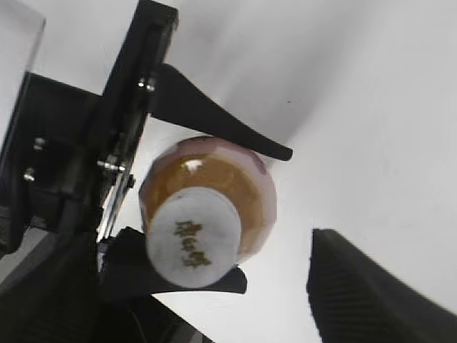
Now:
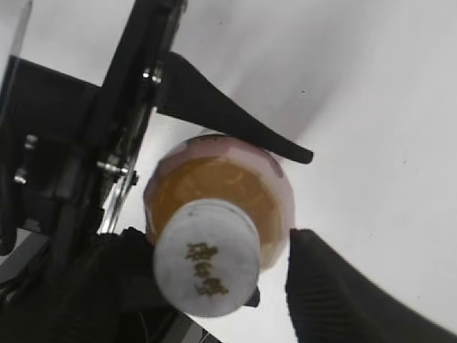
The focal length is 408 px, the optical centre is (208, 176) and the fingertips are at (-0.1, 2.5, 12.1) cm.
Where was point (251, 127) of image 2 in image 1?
[236, 128]
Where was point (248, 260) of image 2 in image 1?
[228, 235]
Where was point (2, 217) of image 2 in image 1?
[10, 215]
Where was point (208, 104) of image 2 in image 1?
[197, 109]
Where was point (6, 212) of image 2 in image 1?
[14, 210]
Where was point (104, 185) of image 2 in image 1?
[103, 185]
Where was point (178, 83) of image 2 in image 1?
[169, 89]
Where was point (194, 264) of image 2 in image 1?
[182, 239]
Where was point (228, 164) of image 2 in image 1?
[215, 160]
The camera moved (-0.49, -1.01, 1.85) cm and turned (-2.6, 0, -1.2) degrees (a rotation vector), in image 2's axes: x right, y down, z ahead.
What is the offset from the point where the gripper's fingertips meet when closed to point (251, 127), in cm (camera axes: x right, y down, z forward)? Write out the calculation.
Match in image 1: (236, 128)
Lens distortion: small
Without the rotation = (236, 128) rotated by (2.6, 0, 1.2) degrees = (237, 110)
Shift in y = 110 − 127 = -17 px
Pixels from centre = 110 − 176 = -66 px
Depth = (focal length × move down − pixels from centre × move ahead) ÷ shift = (408 × (-1.01) − (-66) × 1.85) ÷ (-17) = (-412.08 − (-122.1)) ÷ (-17) = -289.98 ÷ (-17) = 17.1 cm
Right of the camera = (x − centre x) × depth ÷ focal length = (251 − 208) × 17.1 ÷ 408 = 1.8 cm
Down from the camera = (y − centre y) × depth ÷ focal length = (127 − 176) × 17.1 ÷ 408 = -2.1 cm
Offset = (right, down, depth) − fingertips = (1.8, -2.1, 17.1) − (-0.1, 2.5, 12.1) = (1.9, -4.6, 5.0) cm
Is that point where the fingertips would close? no
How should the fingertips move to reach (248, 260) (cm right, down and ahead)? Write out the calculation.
Match in image 1: (228, 235)
Lens distortion: small
Without the rotation = (228, 235) rotated by (2.6, 0, 1.2) degrees = (227, 217)
Shift in y = 217 − 260 = -43 px
Pixels from centre = 217 − 176 = 41 px
Depth = (focal length × move down − pixels from centre × move ahead) ÷ shift = (408 × (-1.01) − 41 × 1.85) ÷ (-43) = (-412.08 − 75.85) ÷ (-43) = -487.93 ÷ (-43) = 11.3 cm
Right of the camera = (x − centre x) × depth ÷ focal length = (248 − 208) × 11.3 ÷ 408 = 1.1 cm
Down from the camera = (y − centre y) × depth ÷ focal length = (260 − 176) × 11.3 ÷ 408 = 2.3 cm
Offset = (right, down, depth) − fingertips = (1.1, 2.3, 11.3) − (-0.1, 2.5, 12.1) = (1.2, -0.2, -0.8) cm
Is that point where the fingertips would close? yes
